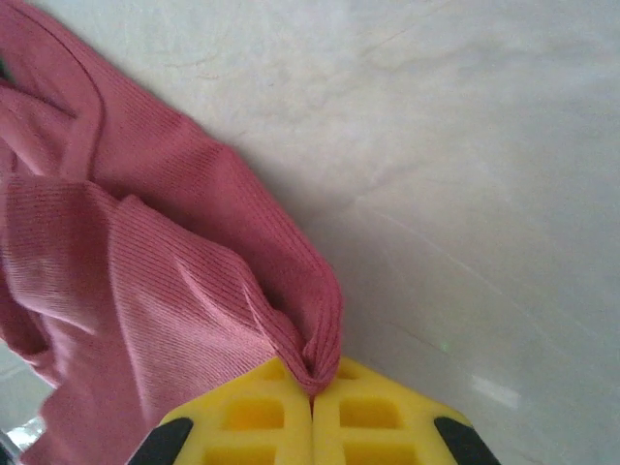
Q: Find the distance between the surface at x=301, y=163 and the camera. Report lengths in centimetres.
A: 12.8 centimetres
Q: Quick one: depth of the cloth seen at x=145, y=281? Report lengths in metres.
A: 0.145 metres
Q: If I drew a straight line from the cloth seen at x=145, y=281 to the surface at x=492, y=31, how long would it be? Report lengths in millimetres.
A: 137 millimetres
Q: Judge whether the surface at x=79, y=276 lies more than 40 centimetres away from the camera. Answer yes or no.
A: no
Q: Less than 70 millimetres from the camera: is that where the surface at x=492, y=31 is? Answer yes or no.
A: no
